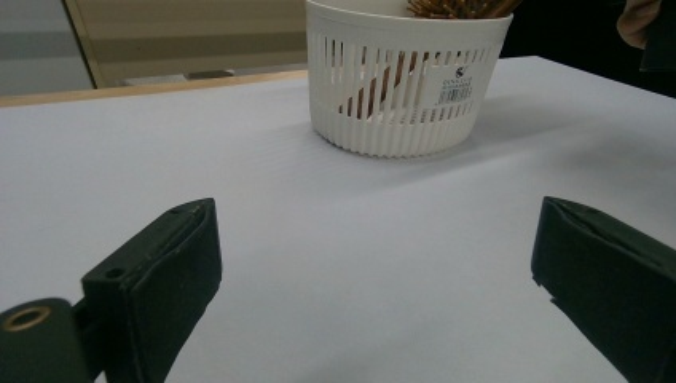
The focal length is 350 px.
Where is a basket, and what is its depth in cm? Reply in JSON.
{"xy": [400, 67], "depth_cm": 22.8}
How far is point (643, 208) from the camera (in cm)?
23.9
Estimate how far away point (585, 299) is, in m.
0.077
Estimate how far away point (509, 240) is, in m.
0.204
